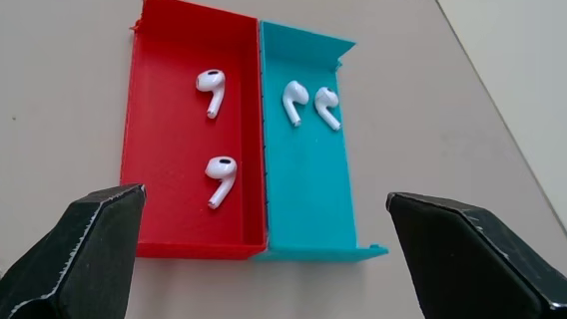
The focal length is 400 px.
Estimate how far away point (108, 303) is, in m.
0.074
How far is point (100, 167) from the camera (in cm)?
21.7
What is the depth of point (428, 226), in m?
0.084
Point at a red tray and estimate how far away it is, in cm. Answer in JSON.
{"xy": [184, 38], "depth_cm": 26.1}
